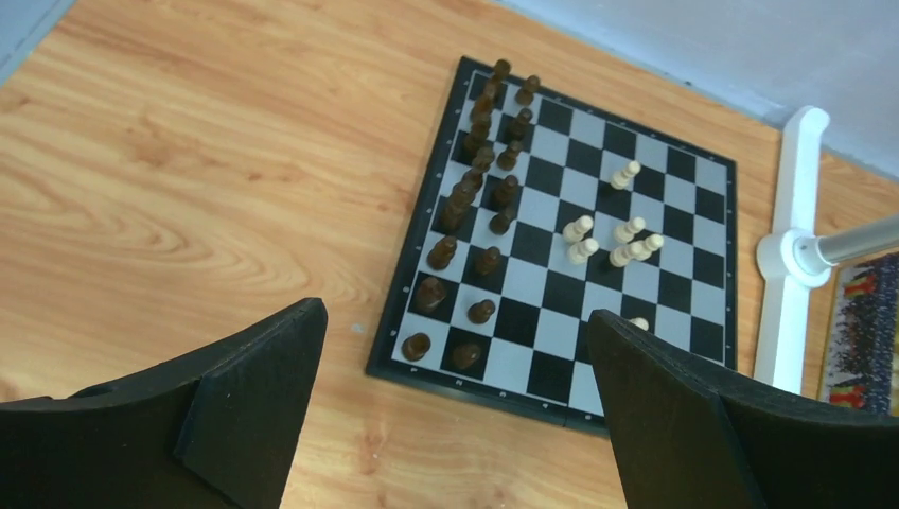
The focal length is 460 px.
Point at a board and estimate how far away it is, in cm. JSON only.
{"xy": [529, 379], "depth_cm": 32.0}
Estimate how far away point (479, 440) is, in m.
0.314
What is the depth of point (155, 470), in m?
0.067
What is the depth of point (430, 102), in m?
0.394
